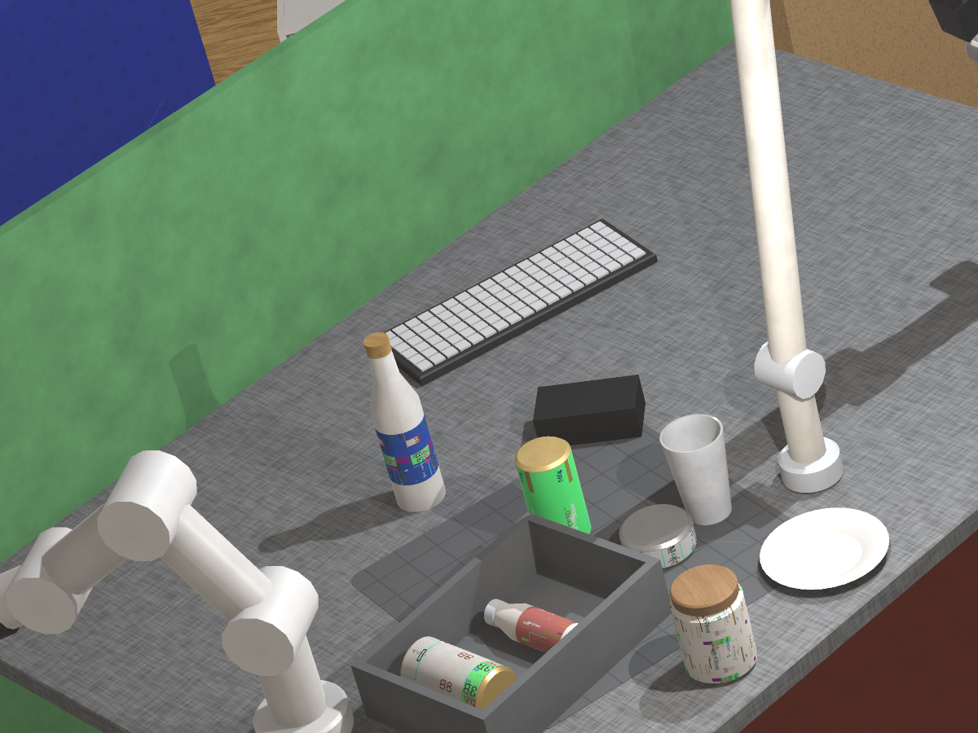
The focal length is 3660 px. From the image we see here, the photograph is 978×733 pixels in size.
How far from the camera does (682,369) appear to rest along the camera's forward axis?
14.682ft

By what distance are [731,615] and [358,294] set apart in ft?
3.291

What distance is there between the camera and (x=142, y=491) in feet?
12.696

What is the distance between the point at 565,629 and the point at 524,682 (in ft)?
0.411

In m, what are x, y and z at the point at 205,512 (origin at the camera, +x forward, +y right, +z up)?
(4.451, -0.344, -0.178)

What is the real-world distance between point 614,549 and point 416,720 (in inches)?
11.80

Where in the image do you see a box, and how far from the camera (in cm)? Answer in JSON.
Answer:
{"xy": [591, 410], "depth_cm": 436.6}

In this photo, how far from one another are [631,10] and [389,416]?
3.009ft

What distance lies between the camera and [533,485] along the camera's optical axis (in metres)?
4.172

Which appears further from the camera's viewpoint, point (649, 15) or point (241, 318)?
point (649, 15)

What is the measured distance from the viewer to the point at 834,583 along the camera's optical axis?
4041mm

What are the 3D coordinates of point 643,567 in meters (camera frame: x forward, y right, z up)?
(4.040, 0.170, -0.222)

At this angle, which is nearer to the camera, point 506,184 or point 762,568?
point 762,568

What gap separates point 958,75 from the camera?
5.841 meters

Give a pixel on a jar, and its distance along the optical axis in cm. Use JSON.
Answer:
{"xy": [712, 624], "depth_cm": 391.2}

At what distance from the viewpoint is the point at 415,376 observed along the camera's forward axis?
15.011 feet

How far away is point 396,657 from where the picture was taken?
13.283ft

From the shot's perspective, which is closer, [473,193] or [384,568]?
[384,568]

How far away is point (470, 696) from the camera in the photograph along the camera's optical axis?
3957 millimetres
